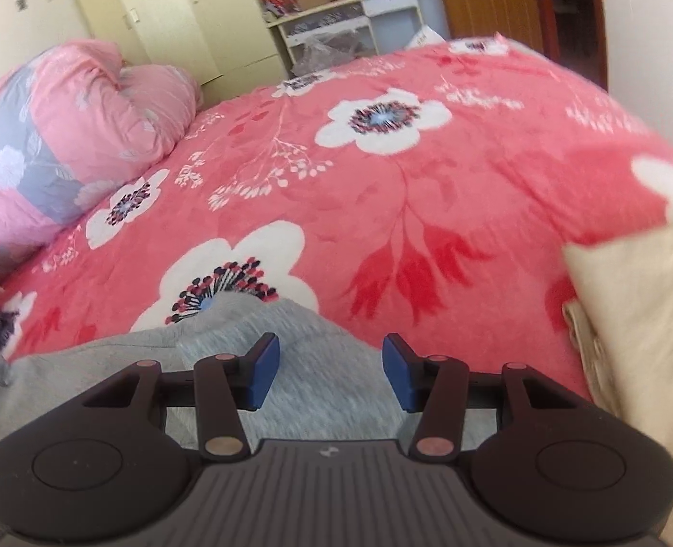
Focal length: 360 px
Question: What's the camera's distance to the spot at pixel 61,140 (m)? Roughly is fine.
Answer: Around 0.61 m.

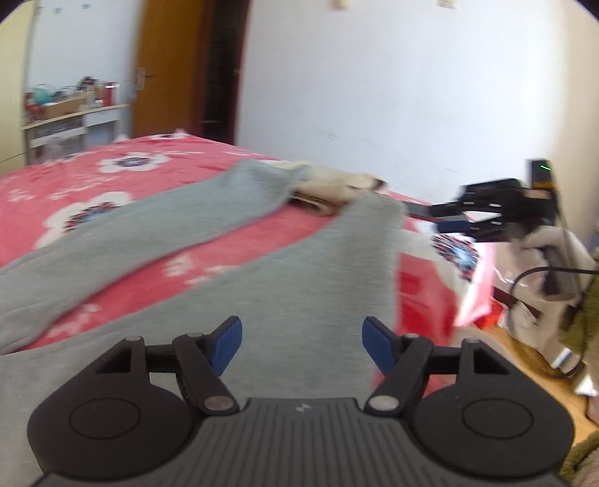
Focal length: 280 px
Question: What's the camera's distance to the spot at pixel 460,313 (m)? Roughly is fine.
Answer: Around 0.30 m.

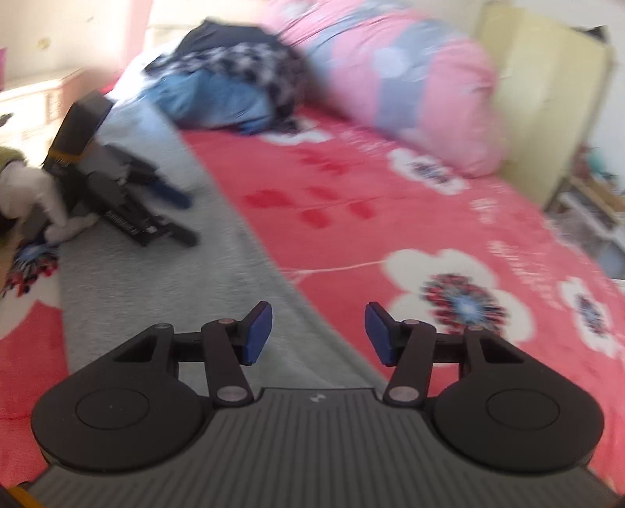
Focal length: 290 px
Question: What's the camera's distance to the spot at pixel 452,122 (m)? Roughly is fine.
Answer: Around 0.73 m.

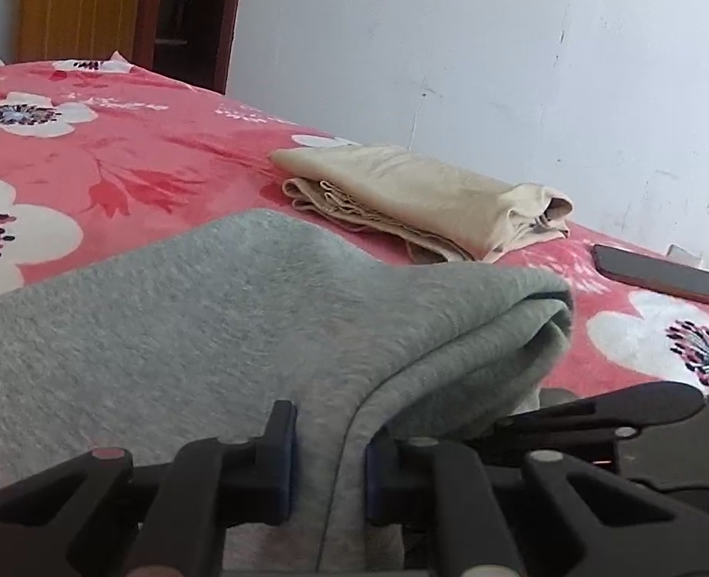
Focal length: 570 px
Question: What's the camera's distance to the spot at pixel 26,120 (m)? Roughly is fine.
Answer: Around 0.67 m.

